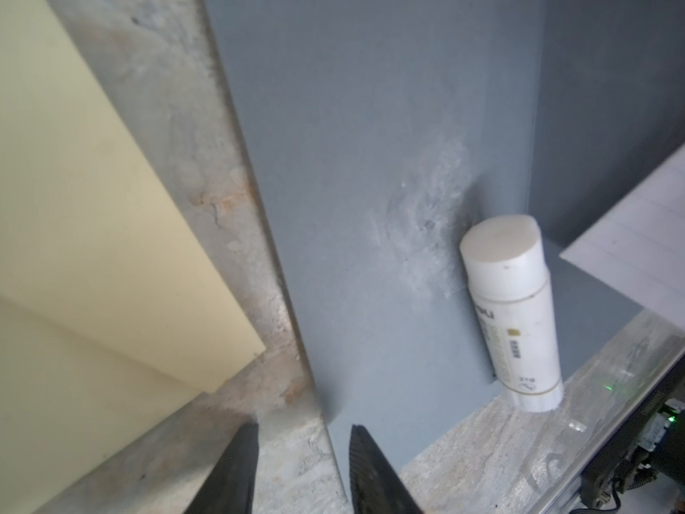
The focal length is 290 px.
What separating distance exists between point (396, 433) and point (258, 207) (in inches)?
4.38

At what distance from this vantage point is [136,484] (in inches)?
2.88

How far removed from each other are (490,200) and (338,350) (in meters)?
0.077

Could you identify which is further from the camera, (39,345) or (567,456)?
(567,456)

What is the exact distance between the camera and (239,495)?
0.198 ft

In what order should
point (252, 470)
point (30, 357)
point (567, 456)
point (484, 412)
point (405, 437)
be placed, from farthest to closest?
point (567, 456) → point (484, 412) → point (405, 437) → point (252, 470) → point (30, 357)

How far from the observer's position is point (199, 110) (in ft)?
0.198

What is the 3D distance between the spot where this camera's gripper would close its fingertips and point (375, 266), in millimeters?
58

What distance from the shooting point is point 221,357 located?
7.3 centimetres

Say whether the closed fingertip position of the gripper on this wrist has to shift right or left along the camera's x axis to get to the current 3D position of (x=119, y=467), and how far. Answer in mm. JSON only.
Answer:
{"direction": "left", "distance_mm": 49}

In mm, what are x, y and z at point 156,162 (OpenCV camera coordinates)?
(-40, -19, 58)

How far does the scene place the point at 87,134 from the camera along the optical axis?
5.1cm

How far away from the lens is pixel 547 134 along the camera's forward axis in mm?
114

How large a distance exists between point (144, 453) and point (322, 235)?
0.253 feet

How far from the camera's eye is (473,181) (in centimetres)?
10.8

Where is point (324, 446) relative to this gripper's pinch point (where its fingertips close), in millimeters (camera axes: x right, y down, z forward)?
(6, 12, 17)

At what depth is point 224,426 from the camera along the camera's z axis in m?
0.083

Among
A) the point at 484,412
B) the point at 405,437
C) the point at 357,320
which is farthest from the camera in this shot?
the point at 484,412

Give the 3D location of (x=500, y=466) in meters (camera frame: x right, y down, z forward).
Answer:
(0.104, 0.131, 0.200)

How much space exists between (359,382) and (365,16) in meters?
0.103

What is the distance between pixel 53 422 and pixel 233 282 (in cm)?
5.1

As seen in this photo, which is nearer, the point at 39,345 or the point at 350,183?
the point at 39,345

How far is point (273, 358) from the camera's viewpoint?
0.280 ft

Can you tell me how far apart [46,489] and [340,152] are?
110 mm

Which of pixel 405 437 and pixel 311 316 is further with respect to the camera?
pixel 405 437

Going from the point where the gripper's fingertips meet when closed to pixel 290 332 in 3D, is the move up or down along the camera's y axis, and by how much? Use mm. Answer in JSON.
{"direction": "up", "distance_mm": 34}

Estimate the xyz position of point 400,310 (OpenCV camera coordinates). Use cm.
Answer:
(2.0, 1.9, 10.8)
